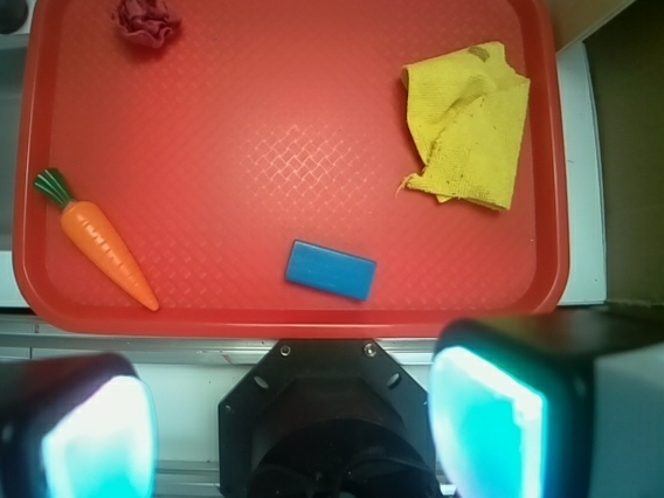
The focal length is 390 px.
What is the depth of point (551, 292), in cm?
27.5
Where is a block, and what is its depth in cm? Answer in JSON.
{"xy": [329, 270], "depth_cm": 27.0}
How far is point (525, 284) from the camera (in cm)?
28.5
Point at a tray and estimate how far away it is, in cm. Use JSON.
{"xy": [292, 316], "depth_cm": 27.5}
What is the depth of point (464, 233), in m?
0.286
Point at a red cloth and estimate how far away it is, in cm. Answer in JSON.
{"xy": [146, 12], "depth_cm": 25.9}
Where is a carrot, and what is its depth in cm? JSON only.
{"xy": [104, 248], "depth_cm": 26.0}
